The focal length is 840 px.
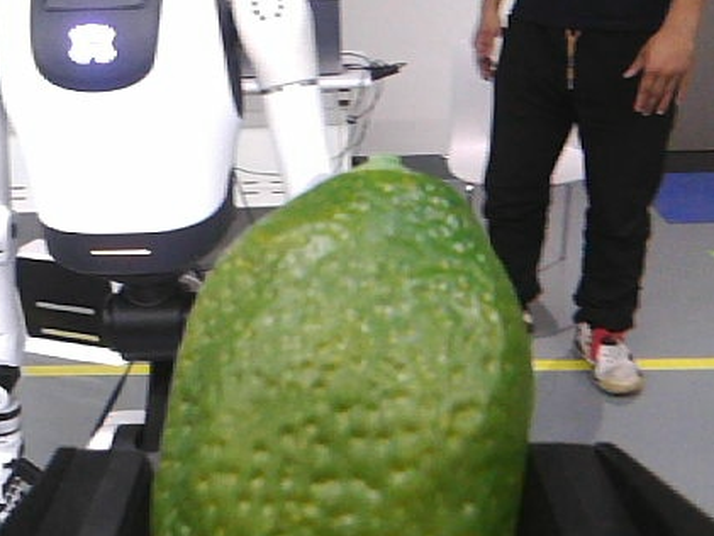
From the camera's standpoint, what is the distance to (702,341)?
265.9cm

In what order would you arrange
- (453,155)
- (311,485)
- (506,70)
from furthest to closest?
(453,155)
(506,70)
(311,485)

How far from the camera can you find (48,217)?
3.744 feet

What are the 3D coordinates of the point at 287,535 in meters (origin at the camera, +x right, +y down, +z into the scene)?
(-0.008, 0.031, 0.096)

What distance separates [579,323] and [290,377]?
98.37 inches

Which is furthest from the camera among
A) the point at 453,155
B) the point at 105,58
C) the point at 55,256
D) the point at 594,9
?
the point at 453,155

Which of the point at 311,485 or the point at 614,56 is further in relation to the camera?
the point at 614,56

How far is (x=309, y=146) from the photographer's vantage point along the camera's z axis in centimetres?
118.3

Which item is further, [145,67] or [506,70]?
[506,70]

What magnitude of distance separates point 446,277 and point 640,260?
2.310 metres

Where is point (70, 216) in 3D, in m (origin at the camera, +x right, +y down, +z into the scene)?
(-0.391, -0.071, 1.136)

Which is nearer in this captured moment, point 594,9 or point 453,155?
point 594,9

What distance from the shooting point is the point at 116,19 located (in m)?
1.069

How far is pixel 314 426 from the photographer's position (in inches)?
3.90

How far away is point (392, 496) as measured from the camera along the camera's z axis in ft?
0.321

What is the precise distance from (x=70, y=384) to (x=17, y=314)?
123.5cm

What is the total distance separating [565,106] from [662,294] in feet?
3.562

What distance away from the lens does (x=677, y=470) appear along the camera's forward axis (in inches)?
81.86

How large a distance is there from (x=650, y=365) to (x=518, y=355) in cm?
258.6

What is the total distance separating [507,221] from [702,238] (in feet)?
4.665

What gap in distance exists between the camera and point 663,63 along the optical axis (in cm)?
178.4

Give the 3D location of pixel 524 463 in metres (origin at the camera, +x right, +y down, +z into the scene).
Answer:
(0.022, 0.026, 0.110)

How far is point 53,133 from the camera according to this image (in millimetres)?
1100
